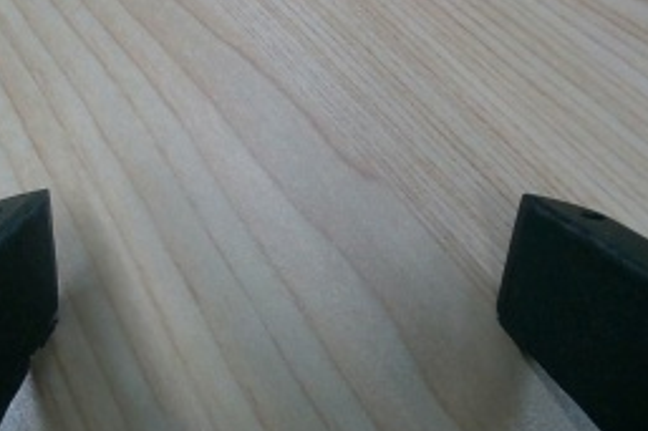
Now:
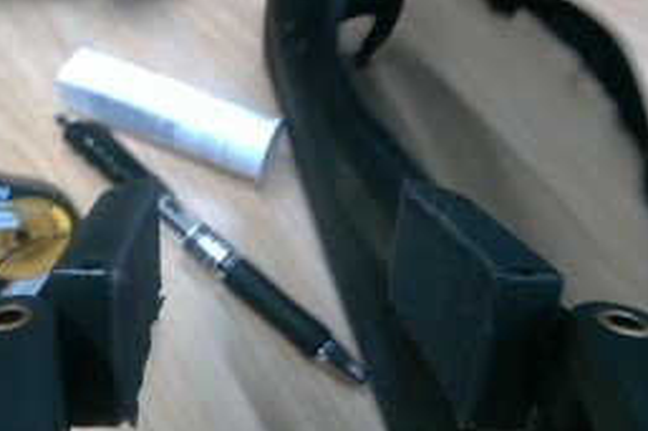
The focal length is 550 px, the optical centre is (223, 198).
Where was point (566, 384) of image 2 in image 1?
on the gripper
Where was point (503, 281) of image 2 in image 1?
on the gripper
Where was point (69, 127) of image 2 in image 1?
out of view
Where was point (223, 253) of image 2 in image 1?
out of view
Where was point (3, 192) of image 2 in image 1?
out of view
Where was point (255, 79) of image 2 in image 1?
out of view
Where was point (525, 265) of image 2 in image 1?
on the gripper
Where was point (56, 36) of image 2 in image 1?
out of view
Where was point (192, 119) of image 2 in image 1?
out of view
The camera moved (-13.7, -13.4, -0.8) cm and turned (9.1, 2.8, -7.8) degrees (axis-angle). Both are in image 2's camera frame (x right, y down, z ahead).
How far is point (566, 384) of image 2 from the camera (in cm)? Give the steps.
Same point in image 1: it moves with the camera, so can't triangulate
Depth by eye: about 6.6 cm
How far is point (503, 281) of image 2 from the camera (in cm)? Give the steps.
Same point in image 1: it moves with the camera, so can't triangulate
Depth by eye: about 7.1 cm
